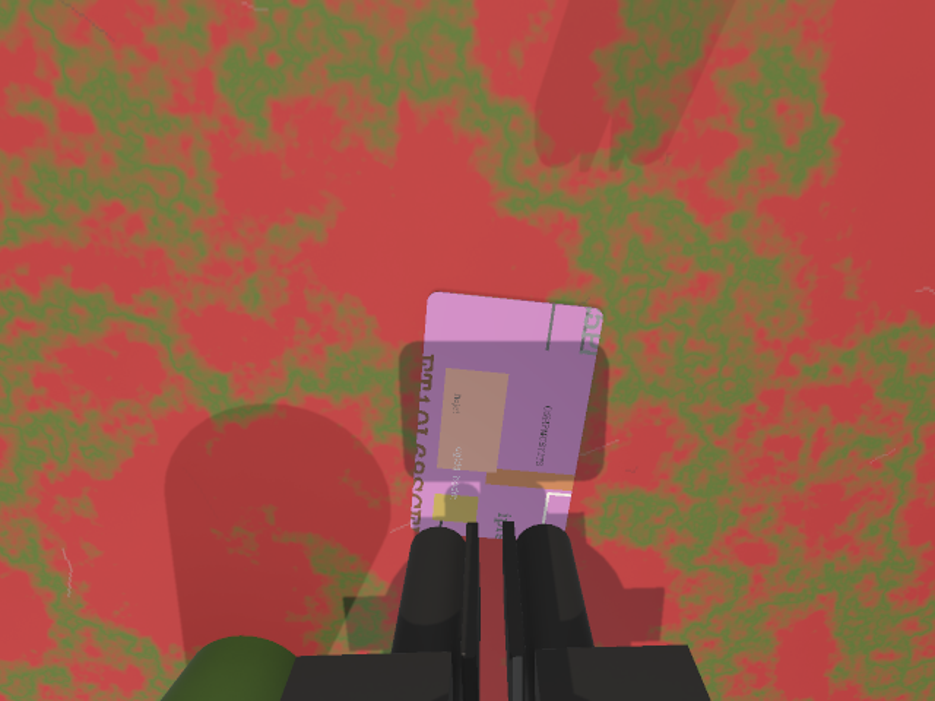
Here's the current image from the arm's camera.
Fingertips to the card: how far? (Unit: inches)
approximately 2.7 inches

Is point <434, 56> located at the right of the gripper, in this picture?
no

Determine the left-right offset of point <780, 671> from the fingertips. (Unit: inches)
right by 4.5 inches

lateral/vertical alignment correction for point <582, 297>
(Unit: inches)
right by 1.1 inches, up by 1.6 inches

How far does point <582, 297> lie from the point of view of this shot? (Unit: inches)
approximately 6.8 inches

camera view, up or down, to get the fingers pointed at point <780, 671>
down

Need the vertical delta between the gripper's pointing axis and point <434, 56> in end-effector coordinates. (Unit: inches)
up by 4.1 inches

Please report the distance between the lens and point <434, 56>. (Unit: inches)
approximately 5.9 inches

